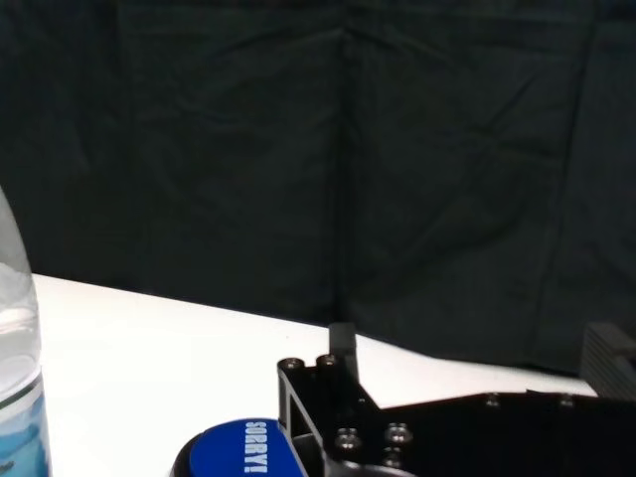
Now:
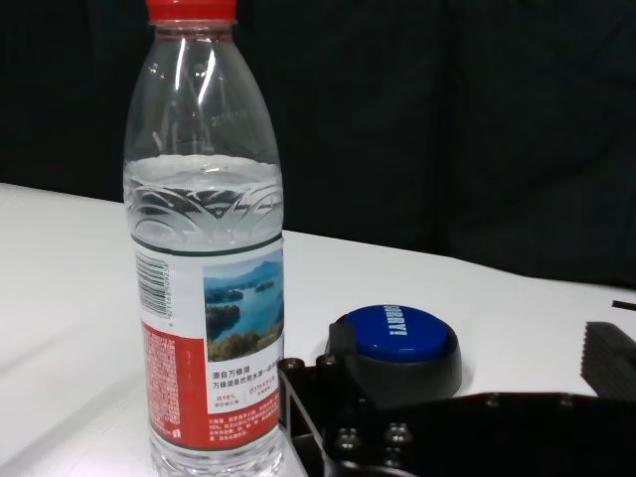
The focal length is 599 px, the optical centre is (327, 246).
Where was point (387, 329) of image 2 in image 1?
[241, 464]
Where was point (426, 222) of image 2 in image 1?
[325, 291]
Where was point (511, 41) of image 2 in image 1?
[410, 97]
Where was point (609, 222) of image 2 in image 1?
[519, 299]
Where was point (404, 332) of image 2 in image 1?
[264, 468]
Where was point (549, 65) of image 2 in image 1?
[450, 125]
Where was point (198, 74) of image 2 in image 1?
out of view
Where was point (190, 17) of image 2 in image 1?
out of view
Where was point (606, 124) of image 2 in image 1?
[513, 193]
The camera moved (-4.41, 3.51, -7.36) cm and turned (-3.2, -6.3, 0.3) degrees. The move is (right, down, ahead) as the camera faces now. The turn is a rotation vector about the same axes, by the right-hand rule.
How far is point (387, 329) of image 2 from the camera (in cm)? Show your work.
In image 1: (241, 464)
Lens distortion: small
Corrected for the turn = (241, 464) rotated by (3.2, 6.3, -0.3) degrees = (309, 425)
Disparity in y = 425 - 329 = 96 px
Pixels from centre = 425 - 246 = 179 px
Depth = (focal length * move down - pixels from centre * move ahead) / disparity = (599 * 3.51 - 179 * (-7.36)) / 96 = (2102.49 - (-1317.44)) / 96 = 3419.93 / 96 = 35.6 cm
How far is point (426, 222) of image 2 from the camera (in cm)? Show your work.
In image 1: (325, 291)
Lens distortion: small
Corrected for the turn = (325, 291) rotated by (3.2, 6.3, -0.3) degrees = (391, 257)
Disparity in x = 391 - 426 = -35 px
Pixels from centre = 391 - 327 = 64 px
Depth = (focal length * move right - pixels from centre * move ahead) / disparity = (599 * (-4.41) - 64 * (-7.36)) / (-35) = (-2641.59 - (-471.04)) / (-35) = -2170.55 / (-35) = 62.0 cm
